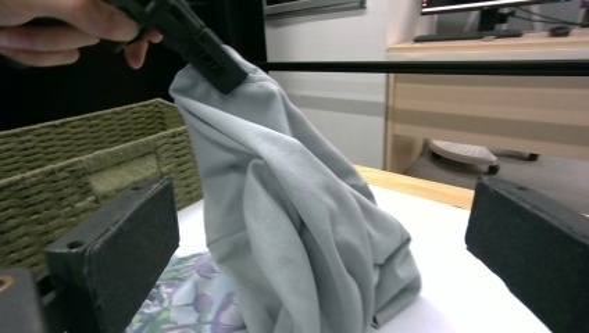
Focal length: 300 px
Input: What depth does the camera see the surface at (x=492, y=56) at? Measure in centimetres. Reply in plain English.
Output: The distance from the camera to the surface at (x=492, y=56) is 107.6 cm.
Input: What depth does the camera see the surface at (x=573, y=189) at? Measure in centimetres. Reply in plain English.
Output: The distance from the camera to the surface at (x=573, y=189) is 141.4 cm.
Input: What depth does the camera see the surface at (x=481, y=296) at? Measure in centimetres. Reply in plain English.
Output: The distance from the camera to the surface at (x=481, y=296) is 26.3 cm.
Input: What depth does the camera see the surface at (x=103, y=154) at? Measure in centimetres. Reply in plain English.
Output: The distance from the camera to the surface at (x=103, y=154) is 35.1 cm.
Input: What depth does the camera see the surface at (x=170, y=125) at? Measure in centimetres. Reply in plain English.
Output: The distance from the camera to the surface at (x=170, y=125) is 62.8 cm.
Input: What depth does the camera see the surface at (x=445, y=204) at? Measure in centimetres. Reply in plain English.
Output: The distance from the camera to the surface at (x=445, y=204) is 39.4 cm.
